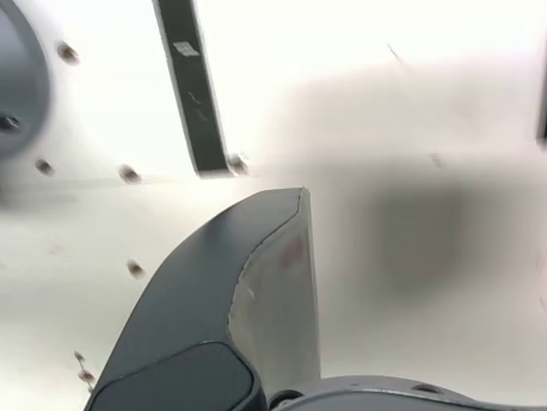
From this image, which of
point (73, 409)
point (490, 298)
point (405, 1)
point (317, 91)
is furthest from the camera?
point (73, 409)

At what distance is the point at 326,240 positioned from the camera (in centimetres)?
28.4

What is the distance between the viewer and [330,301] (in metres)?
0.304

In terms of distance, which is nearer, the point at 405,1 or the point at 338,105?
the point at 405,1

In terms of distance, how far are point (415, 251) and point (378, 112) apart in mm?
90

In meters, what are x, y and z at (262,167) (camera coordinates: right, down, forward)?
(-0.006, -0.021, 0.268)

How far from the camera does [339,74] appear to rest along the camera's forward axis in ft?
0.787

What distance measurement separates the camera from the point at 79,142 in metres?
0.274

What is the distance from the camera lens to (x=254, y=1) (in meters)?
0.230

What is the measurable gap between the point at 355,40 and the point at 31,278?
260mm

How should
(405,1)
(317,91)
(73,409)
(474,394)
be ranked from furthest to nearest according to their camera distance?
(73,409)
(474,394)
(317,91)
(405,1)

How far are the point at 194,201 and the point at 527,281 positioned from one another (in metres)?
0.212

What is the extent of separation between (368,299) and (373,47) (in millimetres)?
155

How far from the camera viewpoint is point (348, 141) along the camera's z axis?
255 mm

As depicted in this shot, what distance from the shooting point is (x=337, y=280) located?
29.6 cm

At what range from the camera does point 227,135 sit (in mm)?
262

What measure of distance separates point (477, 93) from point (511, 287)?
12.8 cm

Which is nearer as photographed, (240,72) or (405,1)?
(405,1)

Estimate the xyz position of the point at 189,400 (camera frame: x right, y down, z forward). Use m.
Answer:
(-0.012, 0.028, 0.067)

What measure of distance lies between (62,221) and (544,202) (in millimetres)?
289

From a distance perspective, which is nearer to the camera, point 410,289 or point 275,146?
point 275,146

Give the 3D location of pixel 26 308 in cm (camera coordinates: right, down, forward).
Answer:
(-17.4, 7.3, 33.6)

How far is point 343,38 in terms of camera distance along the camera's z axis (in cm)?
23.2
